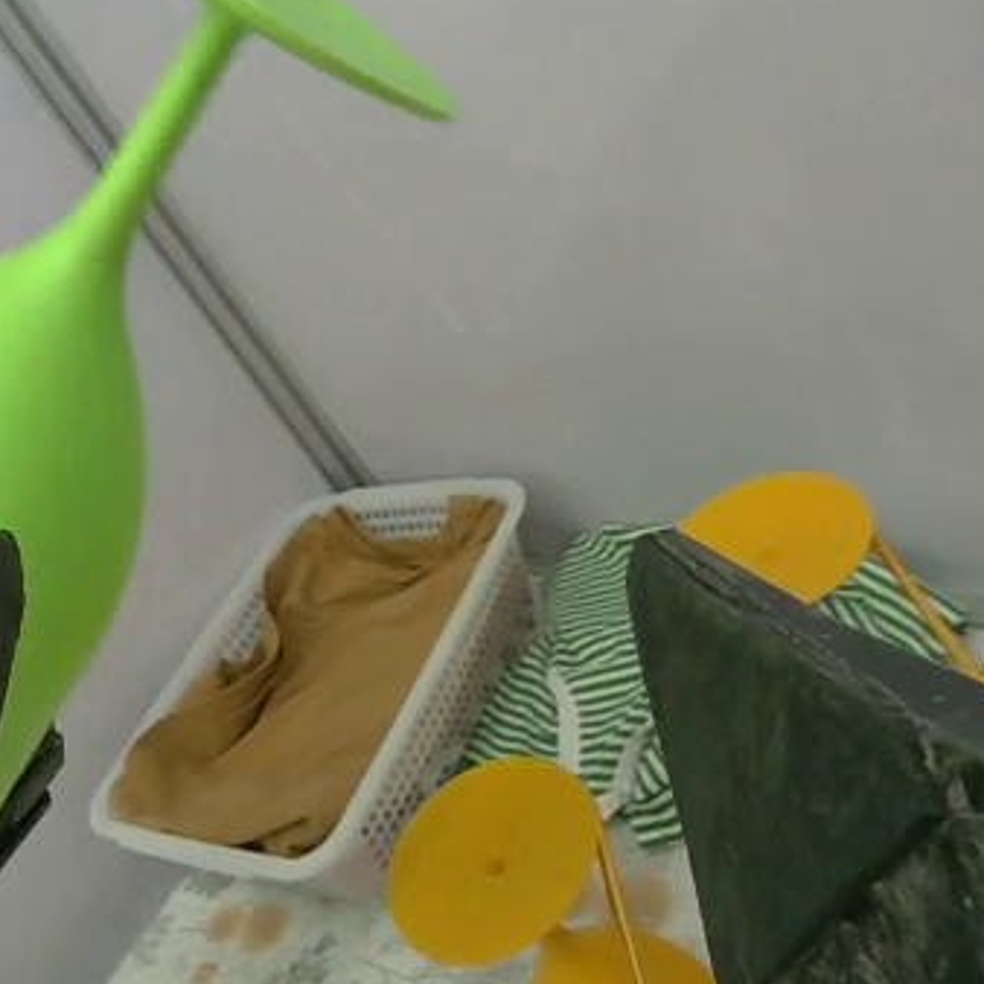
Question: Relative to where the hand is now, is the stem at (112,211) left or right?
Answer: left

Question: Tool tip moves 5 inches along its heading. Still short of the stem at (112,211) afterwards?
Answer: no

